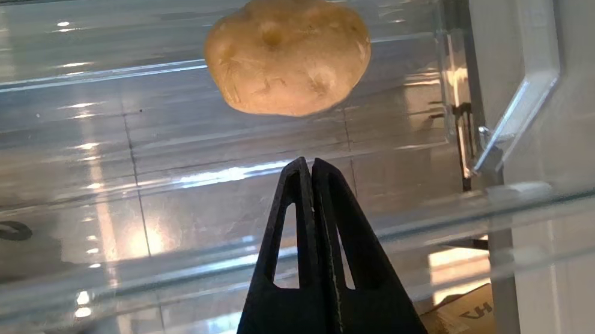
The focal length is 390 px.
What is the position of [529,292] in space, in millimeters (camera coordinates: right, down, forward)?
(198, 108, 337)

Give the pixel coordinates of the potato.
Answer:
[288,56]

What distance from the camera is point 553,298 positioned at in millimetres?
316

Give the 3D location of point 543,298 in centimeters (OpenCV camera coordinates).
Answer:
(20.2, 10.8, 32.4)

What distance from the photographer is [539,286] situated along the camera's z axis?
12.86 inches

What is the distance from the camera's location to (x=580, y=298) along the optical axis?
0.967 feet

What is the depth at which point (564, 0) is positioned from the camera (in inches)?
10.28

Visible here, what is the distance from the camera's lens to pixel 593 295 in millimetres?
285

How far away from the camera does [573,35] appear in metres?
0.255

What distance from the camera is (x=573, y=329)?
30.4 cm

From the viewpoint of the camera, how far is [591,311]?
0.290 metres
